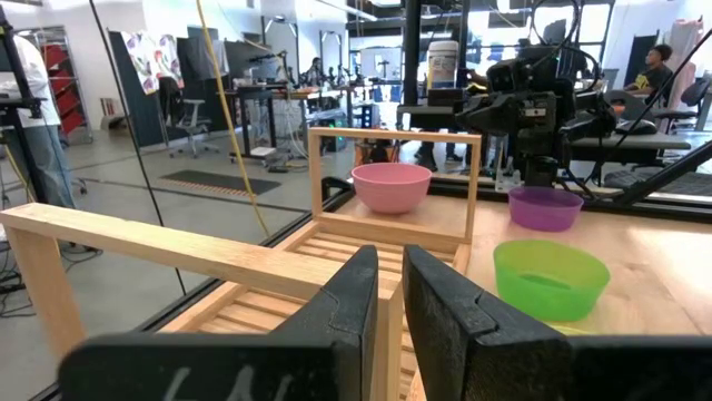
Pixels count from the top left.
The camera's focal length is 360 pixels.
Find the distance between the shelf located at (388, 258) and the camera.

49.8 cm

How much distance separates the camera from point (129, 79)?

385.4 cm

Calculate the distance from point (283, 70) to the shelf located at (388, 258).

365.1 cm

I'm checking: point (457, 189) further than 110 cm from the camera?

No

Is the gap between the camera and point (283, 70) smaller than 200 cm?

No

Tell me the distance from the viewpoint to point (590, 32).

405.1 cm

